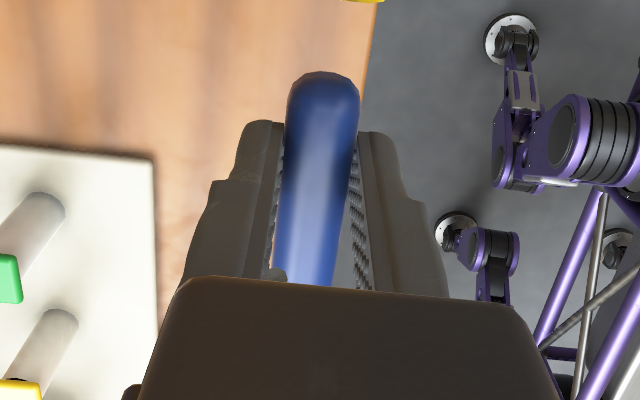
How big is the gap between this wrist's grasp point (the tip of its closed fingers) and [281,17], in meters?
0.154

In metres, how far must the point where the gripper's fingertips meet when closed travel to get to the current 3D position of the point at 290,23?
0.153

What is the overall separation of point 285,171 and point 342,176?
16 mm

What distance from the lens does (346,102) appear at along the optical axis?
5.83 inches

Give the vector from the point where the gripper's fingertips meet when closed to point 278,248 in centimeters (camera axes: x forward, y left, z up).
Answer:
(0.4, 1.2, -2.8)

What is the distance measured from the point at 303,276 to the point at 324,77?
2.34 inches

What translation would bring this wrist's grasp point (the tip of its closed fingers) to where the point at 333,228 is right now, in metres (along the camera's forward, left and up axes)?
(-0.001, -0.005, -0.022)

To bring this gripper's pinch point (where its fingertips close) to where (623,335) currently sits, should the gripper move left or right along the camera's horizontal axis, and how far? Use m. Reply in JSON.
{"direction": "right", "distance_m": 0.334}

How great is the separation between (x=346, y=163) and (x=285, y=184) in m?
0.018

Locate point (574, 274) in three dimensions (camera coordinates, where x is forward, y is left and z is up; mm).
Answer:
(772, -338, -99)

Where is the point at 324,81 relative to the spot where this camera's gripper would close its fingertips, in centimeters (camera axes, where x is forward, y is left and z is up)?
(-1.9, -0.2, 1.7)

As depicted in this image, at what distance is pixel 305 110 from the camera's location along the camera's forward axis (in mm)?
148

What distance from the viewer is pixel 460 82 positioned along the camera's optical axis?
108.9 centimetres

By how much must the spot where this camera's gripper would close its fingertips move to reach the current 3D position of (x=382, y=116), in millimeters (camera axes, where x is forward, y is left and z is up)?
(957, -122, 148)

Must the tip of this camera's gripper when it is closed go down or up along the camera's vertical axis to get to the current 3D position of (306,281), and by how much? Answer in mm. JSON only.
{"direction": "down", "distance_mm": 38}

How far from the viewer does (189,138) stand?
33.3 cm

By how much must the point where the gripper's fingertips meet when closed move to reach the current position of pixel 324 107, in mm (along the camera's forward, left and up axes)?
(-21, -2, 10)

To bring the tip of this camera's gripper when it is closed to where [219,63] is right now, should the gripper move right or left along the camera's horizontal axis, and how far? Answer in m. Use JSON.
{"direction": "left", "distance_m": 0.053}

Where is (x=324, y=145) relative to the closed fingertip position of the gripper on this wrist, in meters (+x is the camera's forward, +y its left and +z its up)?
(-0.016, -0.002, 0.001)

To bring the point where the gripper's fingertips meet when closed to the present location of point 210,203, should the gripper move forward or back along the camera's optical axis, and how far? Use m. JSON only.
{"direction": "back", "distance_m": 0.047}
